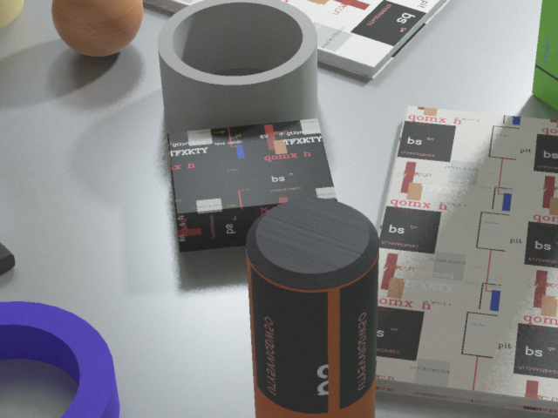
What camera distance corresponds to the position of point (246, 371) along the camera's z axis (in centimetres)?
68.7

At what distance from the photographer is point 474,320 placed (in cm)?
69.6

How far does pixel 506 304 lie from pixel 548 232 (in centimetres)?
6.0

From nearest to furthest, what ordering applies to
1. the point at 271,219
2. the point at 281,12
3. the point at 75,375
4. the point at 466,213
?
the point at 271,219, the point at 75,375, the point at 466,213, the point at 281,12

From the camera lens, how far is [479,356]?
0.68 m

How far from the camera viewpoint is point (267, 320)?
566 millimetres

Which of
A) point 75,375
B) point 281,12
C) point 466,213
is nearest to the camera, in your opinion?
point 75,375

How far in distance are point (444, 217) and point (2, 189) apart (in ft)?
0.81

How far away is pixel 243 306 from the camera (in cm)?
72.1

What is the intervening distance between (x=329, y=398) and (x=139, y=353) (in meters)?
0.14

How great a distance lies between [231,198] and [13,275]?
12.1 cm

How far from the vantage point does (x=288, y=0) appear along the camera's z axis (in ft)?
3.01

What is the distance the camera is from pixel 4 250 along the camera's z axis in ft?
2.44

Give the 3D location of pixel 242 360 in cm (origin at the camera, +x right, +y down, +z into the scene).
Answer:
(-1.8, 7.4, 69.3)

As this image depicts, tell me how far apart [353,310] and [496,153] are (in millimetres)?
263

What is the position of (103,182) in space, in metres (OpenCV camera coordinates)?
(-0.099, -0.015, 0.798)

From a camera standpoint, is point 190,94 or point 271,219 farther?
point 190,94

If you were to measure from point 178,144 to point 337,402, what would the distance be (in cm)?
23.7

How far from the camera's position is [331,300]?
1.800 ft

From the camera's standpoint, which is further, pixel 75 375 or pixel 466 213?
pixel 466 213

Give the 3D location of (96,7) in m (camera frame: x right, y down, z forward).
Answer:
(-0.110, -0.121, 0.852)

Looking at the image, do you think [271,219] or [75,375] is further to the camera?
[75,375]

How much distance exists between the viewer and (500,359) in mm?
676
